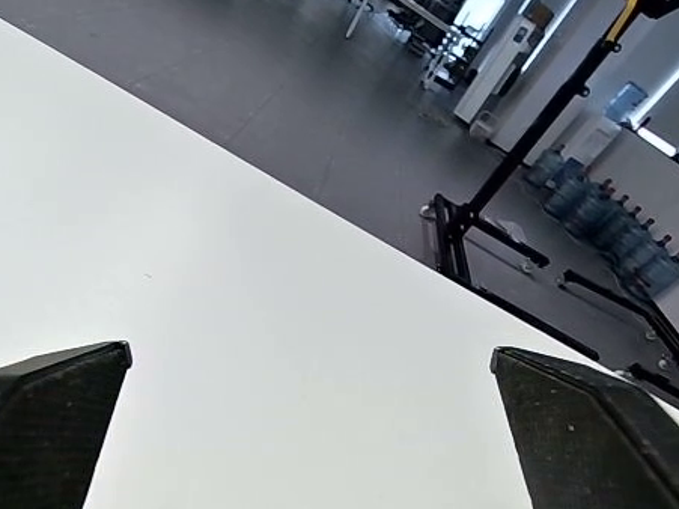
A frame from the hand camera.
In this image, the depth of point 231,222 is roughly 32.9cm.
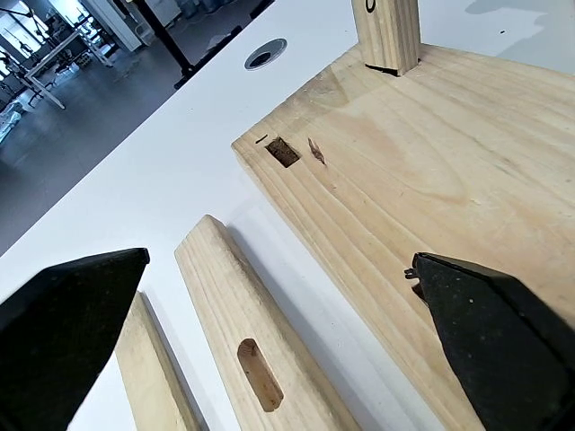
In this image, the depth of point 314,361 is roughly 11.7cm.
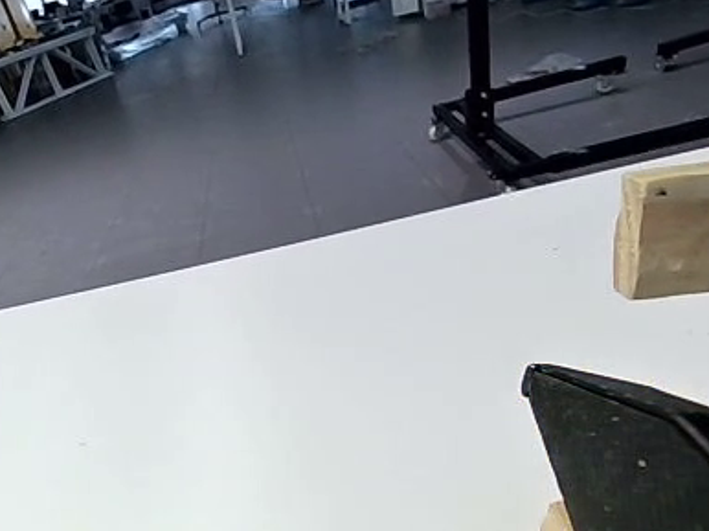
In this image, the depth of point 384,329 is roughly 33.7cm.
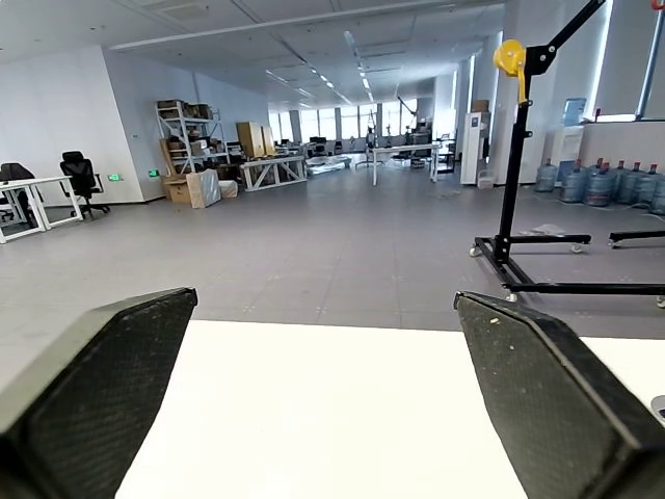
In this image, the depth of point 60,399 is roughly 5.3cm.
